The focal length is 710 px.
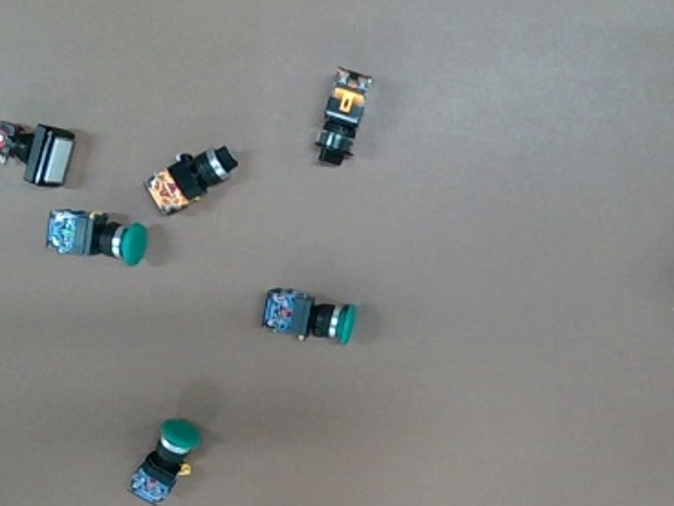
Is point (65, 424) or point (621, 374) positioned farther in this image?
point (65, 424)

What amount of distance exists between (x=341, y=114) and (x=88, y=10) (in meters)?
0.24

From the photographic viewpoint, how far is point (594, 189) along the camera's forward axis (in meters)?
0.62

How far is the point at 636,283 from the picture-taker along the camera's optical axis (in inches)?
24.52

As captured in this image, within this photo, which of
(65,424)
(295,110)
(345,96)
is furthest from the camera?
(65,424)

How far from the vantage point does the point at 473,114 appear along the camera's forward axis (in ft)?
2.03

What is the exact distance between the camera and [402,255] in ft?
2.09

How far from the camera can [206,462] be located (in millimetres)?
672

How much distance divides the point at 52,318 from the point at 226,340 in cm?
16.3

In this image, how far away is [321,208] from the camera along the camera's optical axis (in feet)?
2.09

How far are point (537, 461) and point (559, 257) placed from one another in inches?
7.62

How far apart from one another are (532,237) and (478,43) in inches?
6.76

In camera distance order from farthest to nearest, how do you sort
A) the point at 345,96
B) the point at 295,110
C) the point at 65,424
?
the point at 65,424, the point at 295,110, the point at 345,96

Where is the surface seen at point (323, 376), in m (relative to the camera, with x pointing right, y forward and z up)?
(-0.012, 0.654, -0.115)

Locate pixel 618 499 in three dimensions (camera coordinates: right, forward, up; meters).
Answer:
(0.269, 0.644, -0.235)

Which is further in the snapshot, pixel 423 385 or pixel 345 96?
pixel 423 385

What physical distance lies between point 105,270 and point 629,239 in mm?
472

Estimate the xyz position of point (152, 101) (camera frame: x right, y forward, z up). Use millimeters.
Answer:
(-159, 640, 130)

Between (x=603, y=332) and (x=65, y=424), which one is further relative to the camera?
(x=65, y=424)

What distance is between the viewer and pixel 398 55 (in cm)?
62.0

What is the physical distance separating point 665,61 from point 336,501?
1.620ft

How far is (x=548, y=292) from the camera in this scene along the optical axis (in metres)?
0.63

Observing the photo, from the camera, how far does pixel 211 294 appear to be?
654 millimetres
